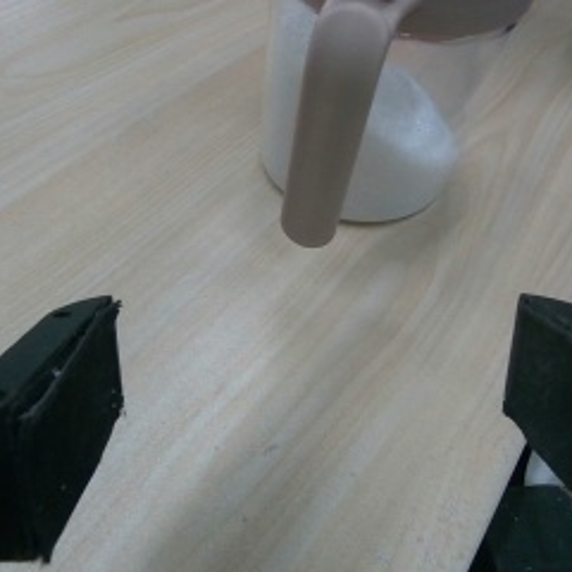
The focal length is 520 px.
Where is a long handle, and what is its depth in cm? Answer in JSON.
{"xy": [330, 122], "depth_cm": 13.2}
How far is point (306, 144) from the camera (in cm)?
13.9
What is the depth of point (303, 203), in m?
0.152
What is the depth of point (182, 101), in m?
0.239
